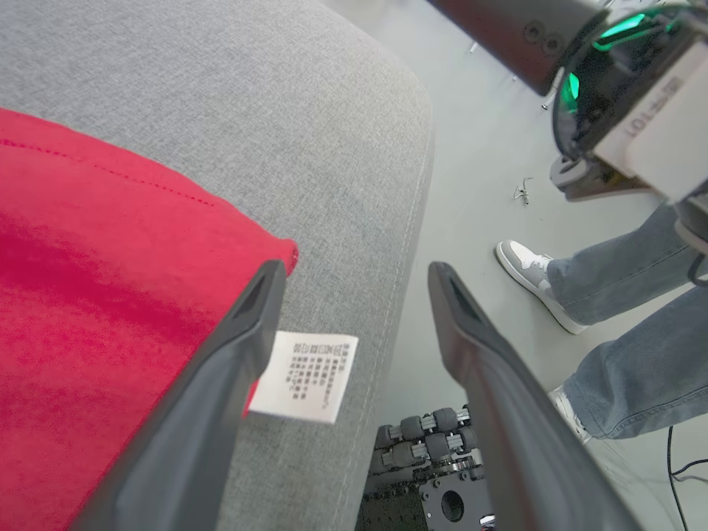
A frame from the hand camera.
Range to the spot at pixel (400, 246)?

22.3 cm

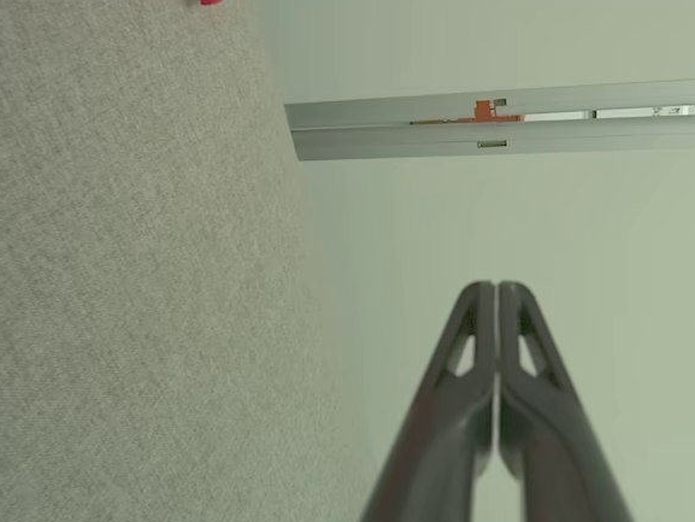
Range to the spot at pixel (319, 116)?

72.4 cm

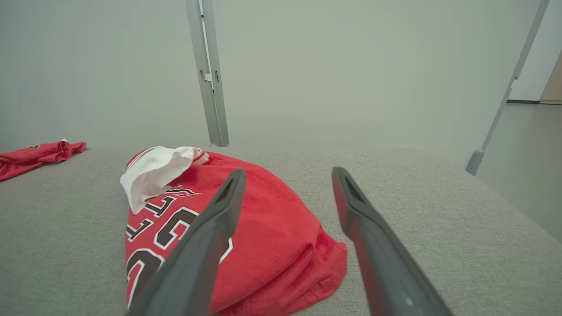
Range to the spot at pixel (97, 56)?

68.6 cm

